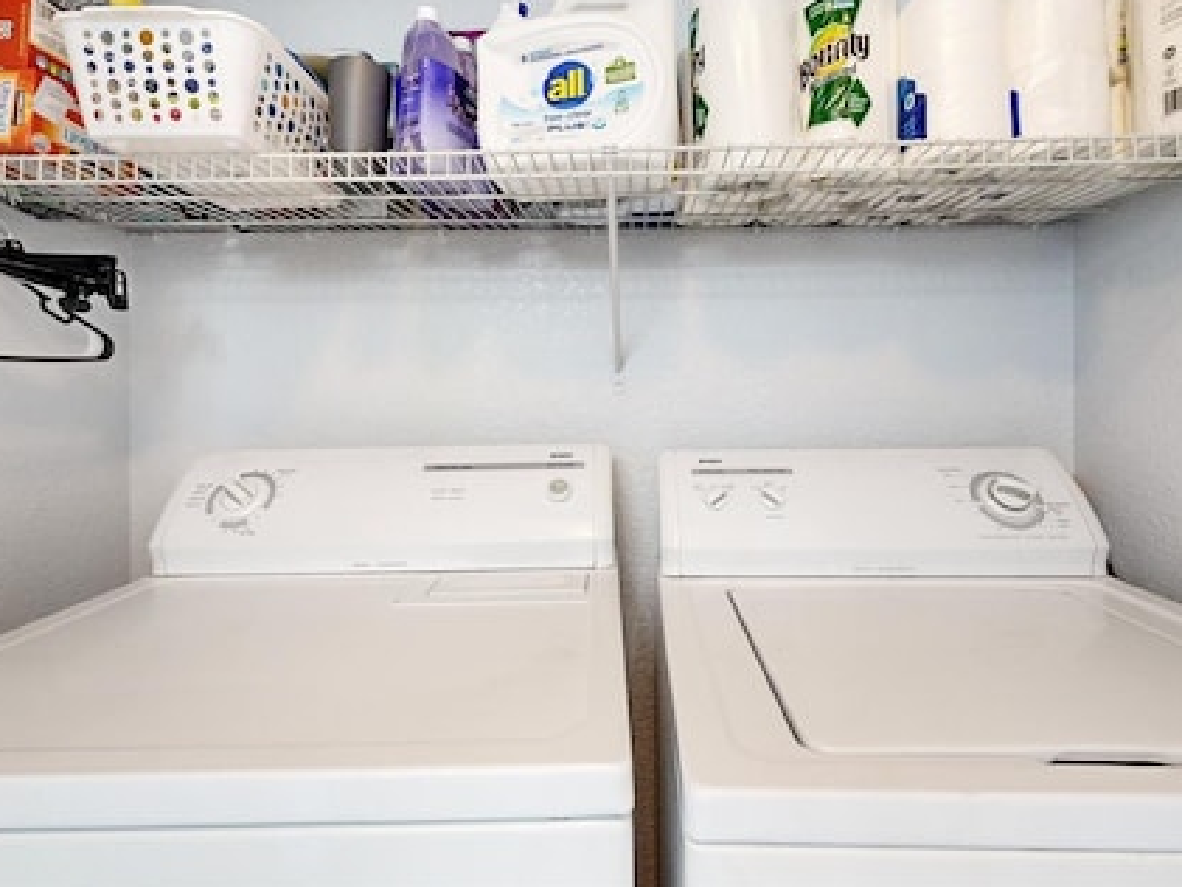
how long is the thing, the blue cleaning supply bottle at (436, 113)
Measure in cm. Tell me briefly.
I'd put the blue cleaning supply bottle at (436, 113) at 26.9 cm.
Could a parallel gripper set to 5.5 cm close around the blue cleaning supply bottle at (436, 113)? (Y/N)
N.
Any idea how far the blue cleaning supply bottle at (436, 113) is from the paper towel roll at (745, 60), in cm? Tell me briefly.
That's roughly 39.5 cm.
